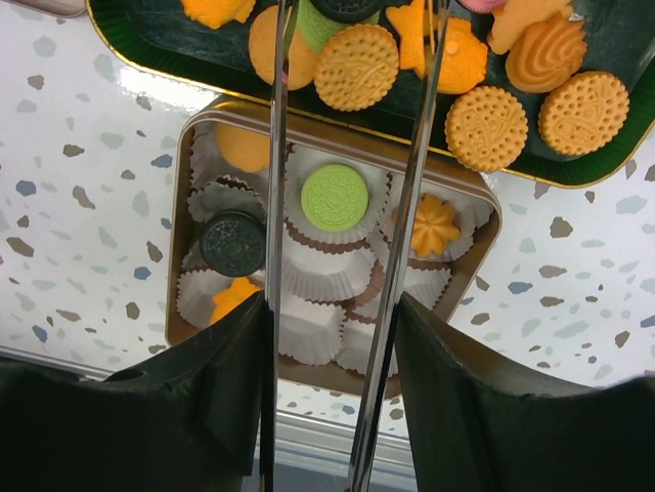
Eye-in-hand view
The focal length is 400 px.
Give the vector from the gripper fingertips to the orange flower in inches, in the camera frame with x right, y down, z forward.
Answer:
[2.6, -1.4, 4.6]
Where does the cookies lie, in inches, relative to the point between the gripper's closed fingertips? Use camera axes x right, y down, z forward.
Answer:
[0.5, -4.5, 2.5]
